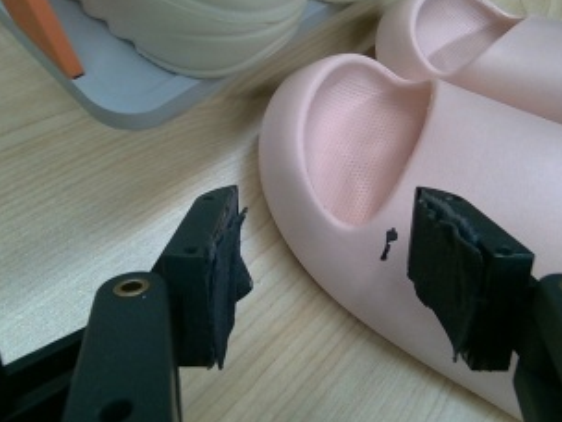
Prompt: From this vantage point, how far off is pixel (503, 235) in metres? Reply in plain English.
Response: Pixel (503, 235) has a depth from the camera of 0.076 m.

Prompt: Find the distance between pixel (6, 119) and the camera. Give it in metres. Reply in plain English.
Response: Pixel (6, 119) sits 0.167 m from the camera.

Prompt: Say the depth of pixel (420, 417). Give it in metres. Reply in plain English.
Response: The distance from the camera to pixel (420, 417) is 0.164 m.

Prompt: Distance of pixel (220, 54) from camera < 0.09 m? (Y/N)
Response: N.

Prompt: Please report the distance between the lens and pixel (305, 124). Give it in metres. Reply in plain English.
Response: Pixel (305, 124) sits 0.167 m from the camera.

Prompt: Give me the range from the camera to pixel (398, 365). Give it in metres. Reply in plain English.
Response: The estimated depth of pixel (398, 365) from the camera is 0.170 m.

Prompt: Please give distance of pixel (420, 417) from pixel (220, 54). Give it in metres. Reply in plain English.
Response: The segment joining pixel (420, 417) and pixel (220, 54) has a length of 0.174 m.

